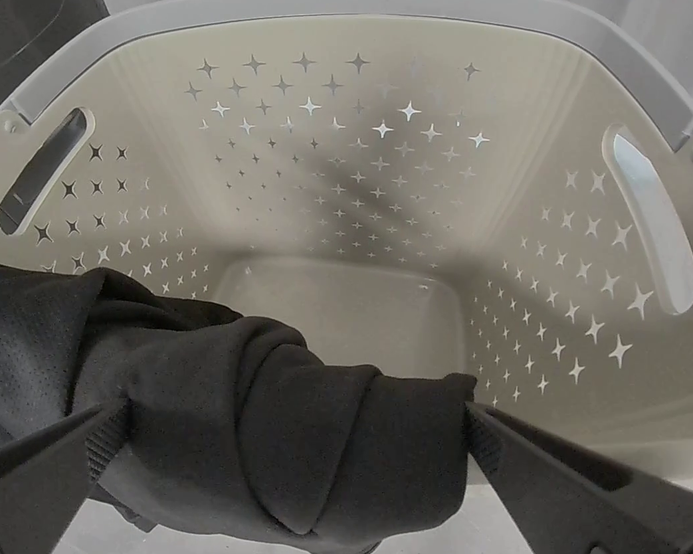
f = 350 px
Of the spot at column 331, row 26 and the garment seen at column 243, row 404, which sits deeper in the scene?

The spot at column 331, row 26, by depth.

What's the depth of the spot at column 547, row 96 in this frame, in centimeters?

Around 21.4 centimeters.

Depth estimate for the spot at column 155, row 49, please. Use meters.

That's 0.205 meters.

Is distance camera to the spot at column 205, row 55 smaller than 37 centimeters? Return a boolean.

true

